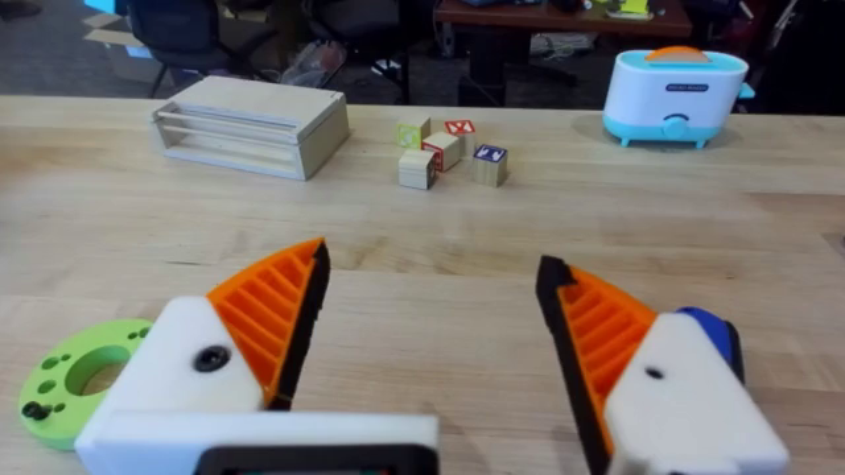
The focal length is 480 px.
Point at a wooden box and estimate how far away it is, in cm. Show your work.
Position in the image: (251, 126)
Opposite edges: (152, 114), (344, 139)
Span in pixels = √((344 − 152)² + (139 − 114)²) = 194 px
Physical span ≈ 20.7 cm
Depth = focal length × physical span / span in pixels = 480 × 20.7 / 194 = 51.2 cm
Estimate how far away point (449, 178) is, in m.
0.510
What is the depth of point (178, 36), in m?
1.957
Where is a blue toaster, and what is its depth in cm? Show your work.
Position in the image: (676, 96)
Opposite edges: (675, 142), (679, 47)
Span in pixels = √((679 − 675)² + (142 − 47)²) = 95 px
Physical span ≈ 10.1 cm
Depth = focal length × physical span / span in pixels = 480 × 10.1 / 95 = 51.0 cm
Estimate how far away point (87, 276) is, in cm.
40.5
